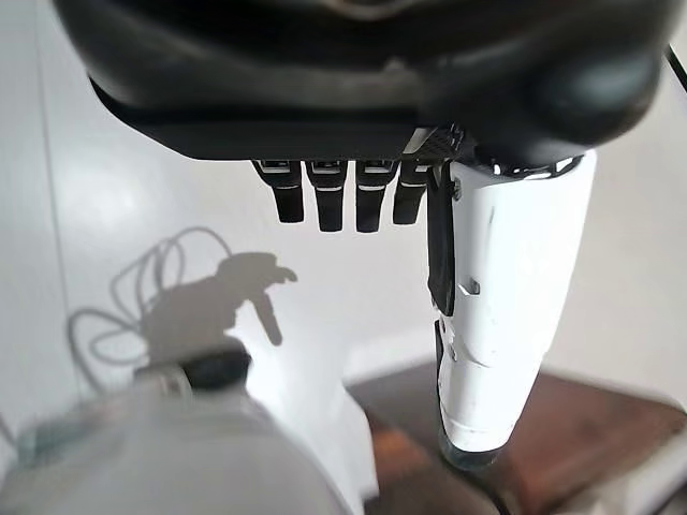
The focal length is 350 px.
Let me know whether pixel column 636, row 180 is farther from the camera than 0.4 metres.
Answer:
yes
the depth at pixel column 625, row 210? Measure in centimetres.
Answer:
approx. 97.4 centimetres
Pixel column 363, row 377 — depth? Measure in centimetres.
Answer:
approx. 55.0 centimetres
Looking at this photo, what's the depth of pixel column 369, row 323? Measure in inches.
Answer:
approx. 22.9 inches
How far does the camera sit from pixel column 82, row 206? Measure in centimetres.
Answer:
approx. 46.4 centimetres
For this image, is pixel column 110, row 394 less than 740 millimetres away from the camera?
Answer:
yes
